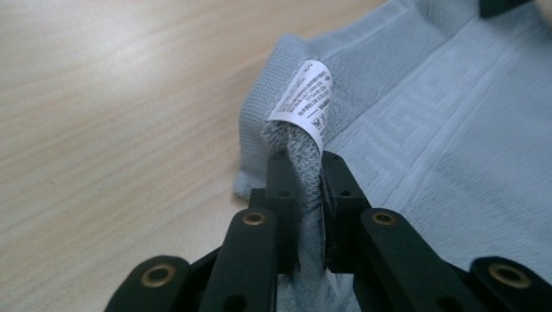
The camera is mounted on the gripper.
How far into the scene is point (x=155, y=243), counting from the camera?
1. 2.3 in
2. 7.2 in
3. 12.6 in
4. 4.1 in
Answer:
4
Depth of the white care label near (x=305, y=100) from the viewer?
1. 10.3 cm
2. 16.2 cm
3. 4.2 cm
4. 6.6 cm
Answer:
1
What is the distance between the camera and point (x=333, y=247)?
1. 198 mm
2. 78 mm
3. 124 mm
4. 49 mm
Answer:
2
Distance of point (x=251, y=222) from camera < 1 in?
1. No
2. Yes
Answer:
1
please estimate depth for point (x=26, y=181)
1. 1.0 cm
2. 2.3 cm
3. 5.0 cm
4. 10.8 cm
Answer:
4
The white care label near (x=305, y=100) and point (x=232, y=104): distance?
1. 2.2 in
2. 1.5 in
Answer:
1
